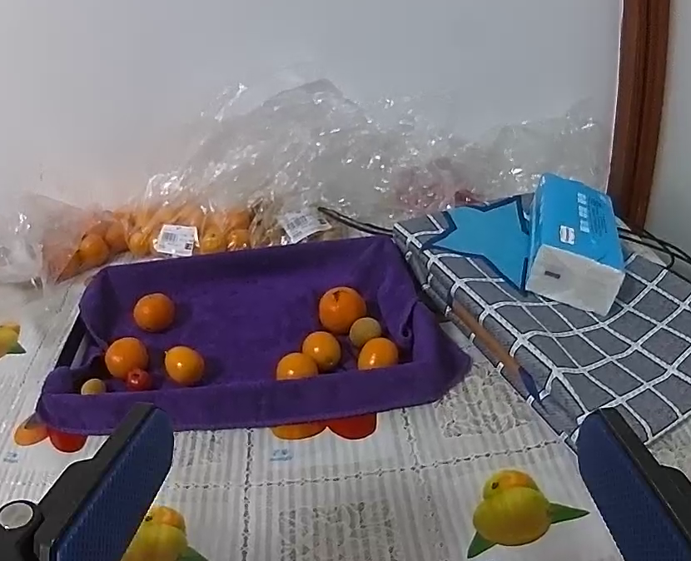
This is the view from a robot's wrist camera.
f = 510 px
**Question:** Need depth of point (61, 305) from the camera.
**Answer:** The z-distance from the camera to point (61, 305) is 21.4 in.

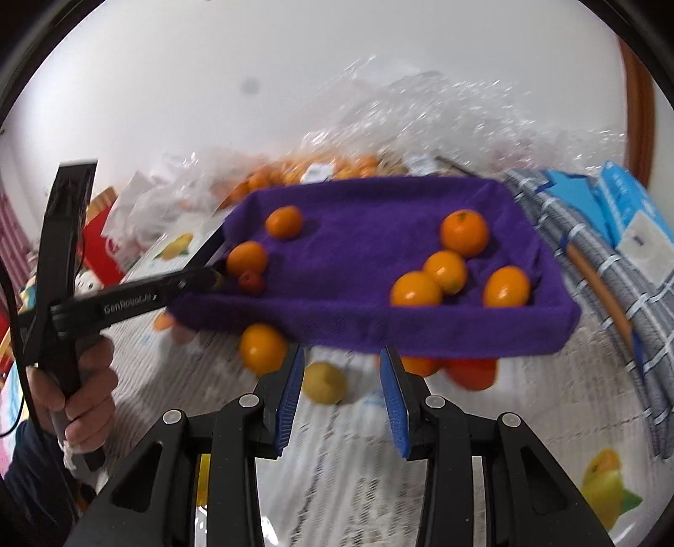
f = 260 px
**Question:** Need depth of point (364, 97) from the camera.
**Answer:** The z-distance from the camera to point (364, 97) is 13.9 in.

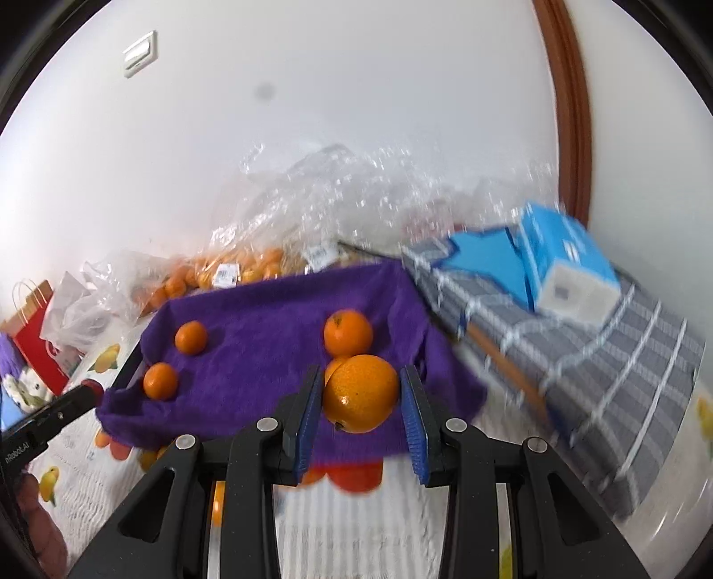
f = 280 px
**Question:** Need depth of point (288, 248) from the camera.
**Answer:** The z-distance from the camera to point (288, 248) is 15.6 in.

